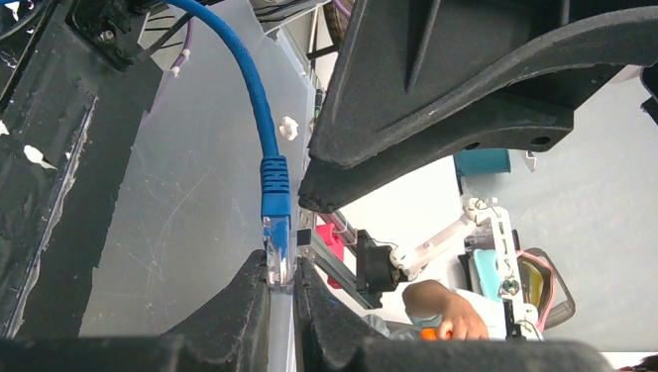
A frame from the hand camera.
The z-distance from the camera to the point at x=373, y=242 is 104 cm.
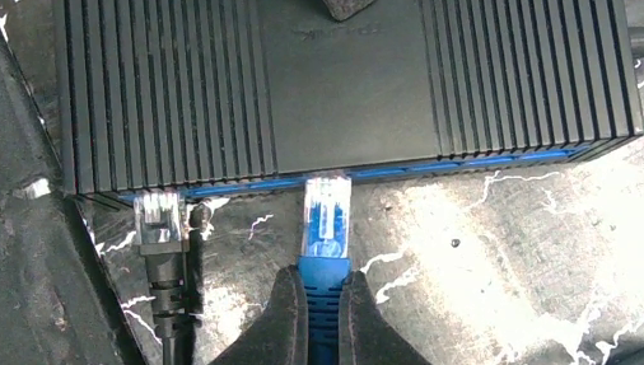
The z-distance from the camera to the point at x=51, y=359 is 15 cm.
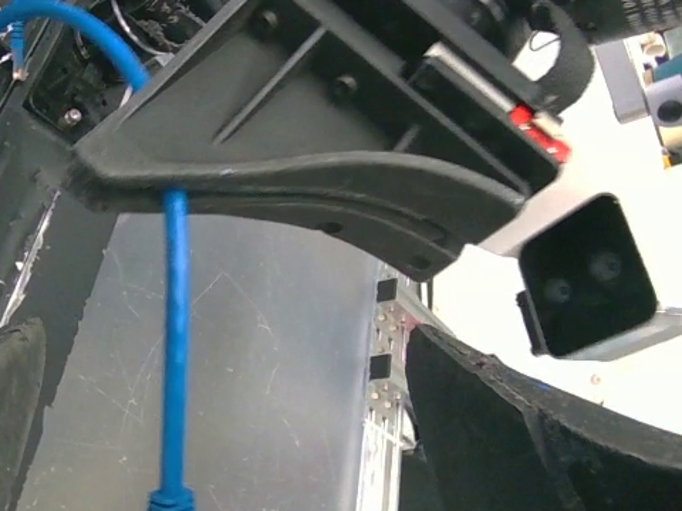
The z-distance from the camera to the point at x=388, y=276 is 85 cm.
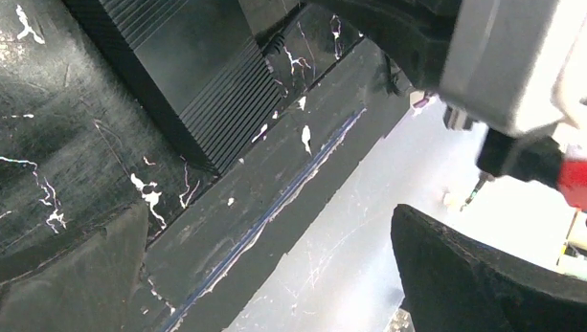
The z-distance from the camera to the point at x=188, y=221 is 27 cm.
